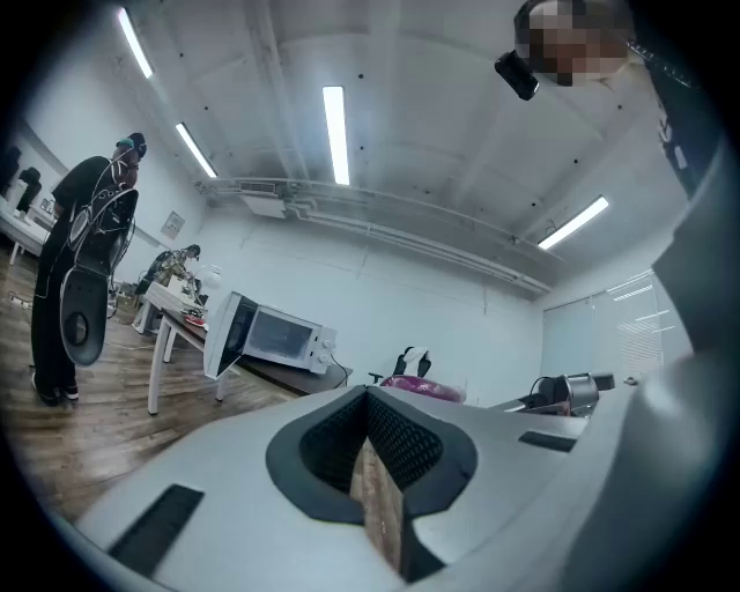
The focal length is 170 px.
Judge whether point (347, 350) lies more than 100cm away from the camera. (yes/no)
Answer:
yes
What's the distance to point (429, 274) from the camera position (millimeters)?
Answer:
3060mm from the camera.
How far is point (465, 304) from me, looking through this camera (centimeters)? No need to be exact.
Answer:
It's roughly 292cm from the lens.
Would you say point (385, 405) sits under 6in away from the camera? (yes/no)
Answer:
yes
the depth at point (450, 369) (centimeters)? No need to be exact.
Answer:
Close to 256cm.
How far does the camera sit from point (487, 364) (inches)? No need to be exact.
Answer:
Point (487, 364) sits about 102in away.
